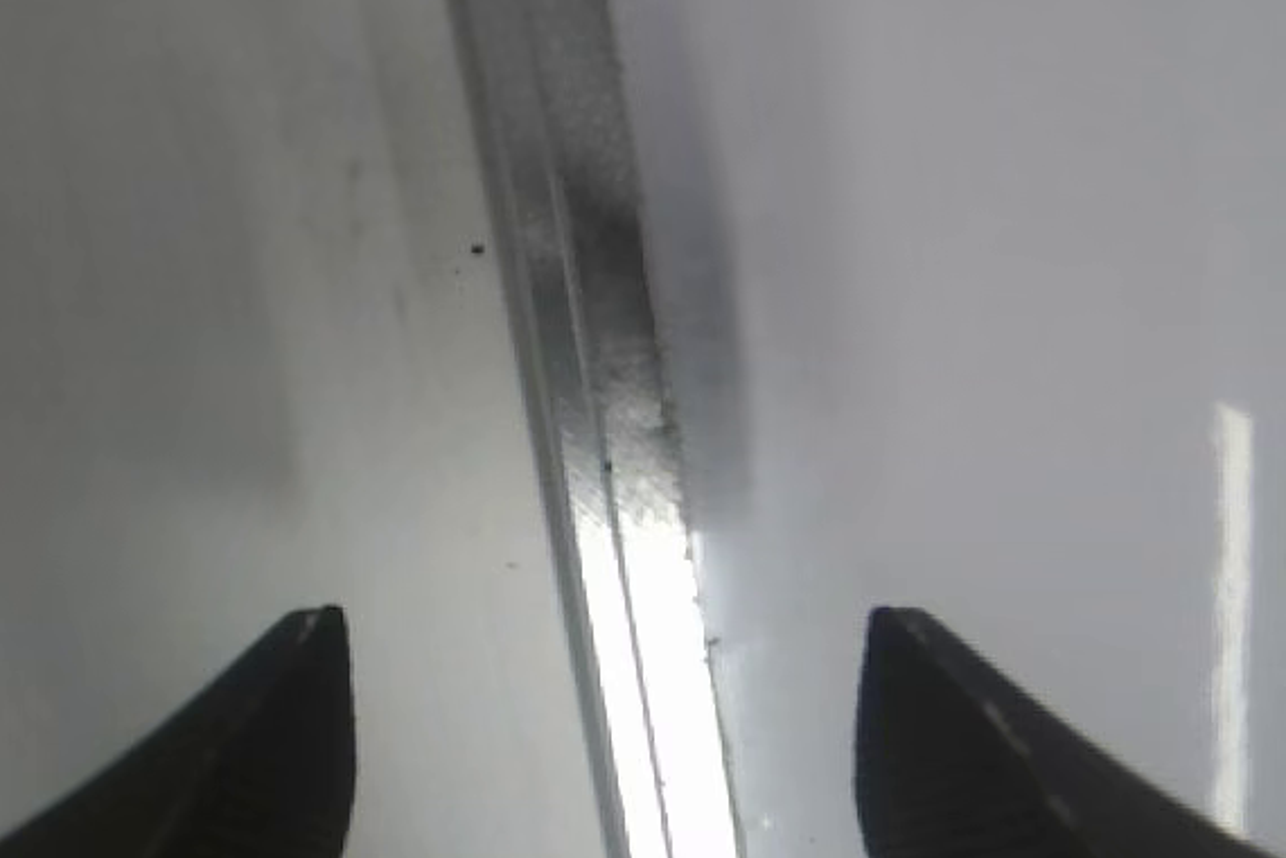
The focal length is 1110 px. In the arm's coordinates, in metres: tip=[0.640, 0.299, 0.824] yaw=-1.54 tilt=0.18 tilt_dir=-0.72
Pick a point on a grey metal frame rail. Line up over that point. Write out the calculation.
Grey metal frame rail: pixel (576, 412)
Spot straight below the gripper: (538, 525)
Gap right in the image ≈ 0.006 m
Gap up in the image ≈ 0.019 m
Image right, in the arm's axes = (cos(yaw), sin(yaw)) = (cos(-1.54), sin(-1.54)) = (0.031, -1.000)
Image up, in the arm's axes = (-sin(yaw), cos(yaw)) = (1.000, 0.031)
Move = gap right × image right + gap up × image up = 0.006 × (0.031, -1.000) + 0.019 × (1.000, 0.031) = (0.019, -0.005) m
Goal = tip + move = (0.640, 0.299) + (0.019, -0.005) = (0.659, 0.294) m
Length of the move = √(0.019² + (-0.005)²) = 0.01965 m
Already lined up (within 0.02 m)? 0.01965 < 0.02, so yes
